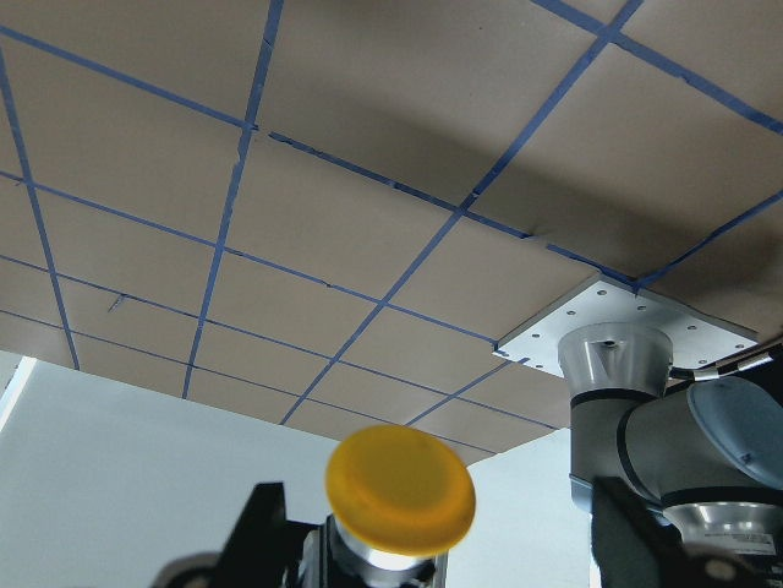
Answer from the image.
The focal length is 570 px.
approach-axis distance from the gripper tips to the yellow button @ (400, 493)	0.036 meters
